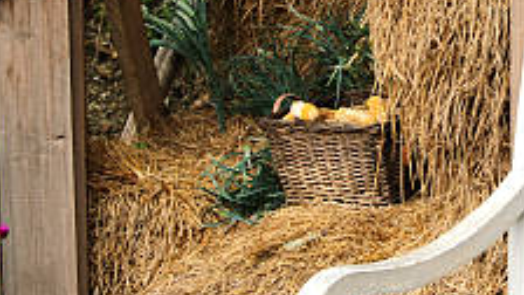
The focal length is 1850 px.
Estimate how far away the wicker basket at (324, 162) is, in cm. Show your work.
Edge pixels: (273, 162), (400, 165)
True span ≈ 33.0 cm
Apparent span = √((400 − 273)² + (165 − 162)²) = 127 px
Distance from the camera = focal length × true span / apparent span = 1850 × 33.0 / 127 = 480.7 cm
